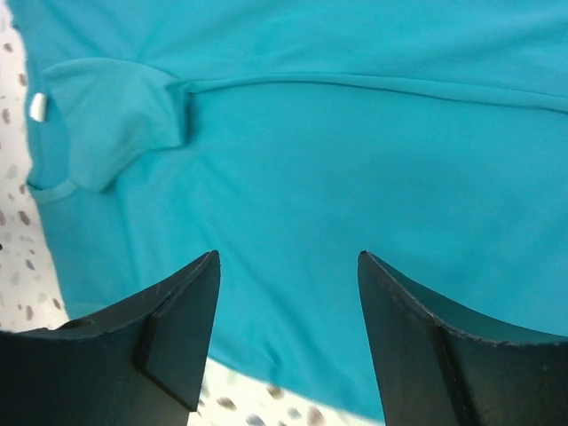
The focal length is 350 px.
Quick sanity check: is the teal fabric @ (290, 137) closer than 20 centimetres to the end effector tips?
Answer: yes
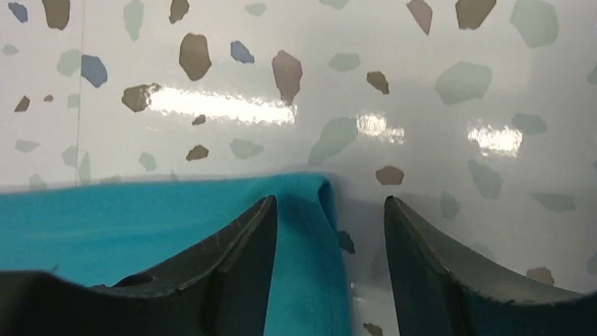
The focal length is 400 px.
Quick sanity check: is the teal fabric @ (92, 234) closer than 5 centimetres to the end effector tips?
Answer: no
